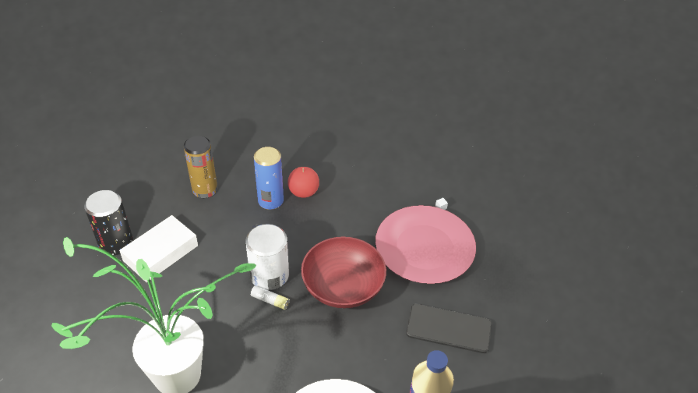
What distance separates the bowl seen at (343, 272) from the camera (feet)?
4.4
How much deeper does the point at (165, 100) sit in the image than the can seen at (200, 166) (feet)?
0.9
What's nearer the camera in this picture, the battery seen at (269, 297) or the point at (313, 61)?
battery seen at (269, 297)
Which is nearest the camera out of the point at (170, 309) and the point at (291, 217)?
point at (170, 309)
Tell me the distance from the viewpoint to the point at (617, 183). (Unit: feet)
5.1
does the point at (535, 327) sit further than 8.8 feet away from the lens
no
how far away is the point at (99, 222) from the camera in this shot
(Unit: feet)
4.3
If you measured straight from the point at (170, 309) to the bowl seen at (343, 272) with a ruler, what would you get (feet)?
1.3
